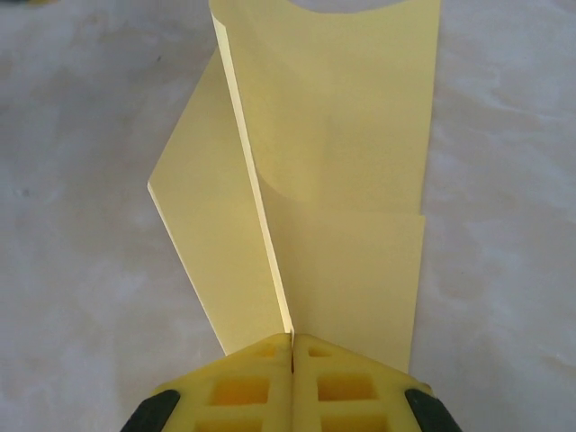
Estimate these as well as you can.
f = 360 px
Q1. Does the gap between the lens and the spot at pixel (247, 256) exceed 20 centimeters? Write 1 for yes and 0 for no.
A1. 0

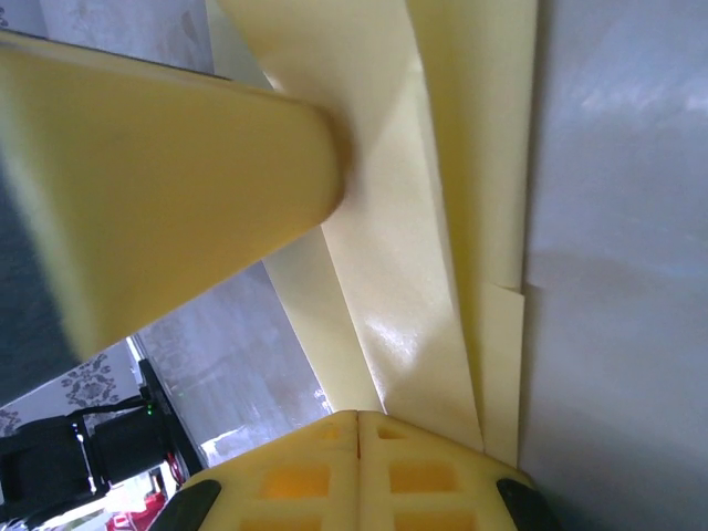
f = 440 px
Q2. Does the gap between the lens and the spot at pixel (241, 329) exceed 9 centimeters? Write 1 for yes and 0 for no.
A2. 1

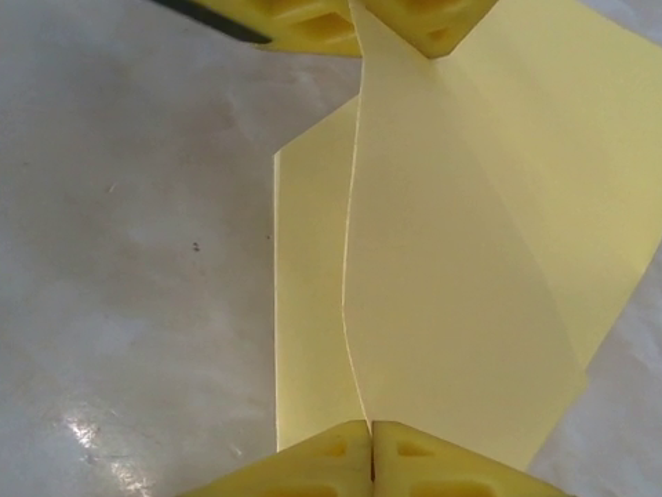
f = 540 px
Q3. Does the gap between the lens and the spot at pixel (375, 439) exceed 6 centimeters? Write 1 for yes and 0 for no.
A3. 1

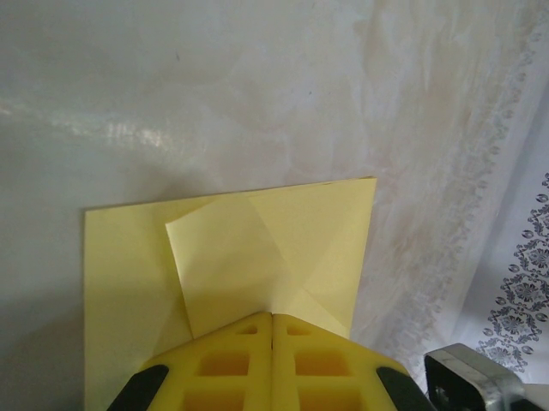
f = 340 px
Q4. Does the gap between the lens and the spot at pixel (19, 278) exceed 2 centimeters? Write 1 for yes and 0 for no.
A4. 1

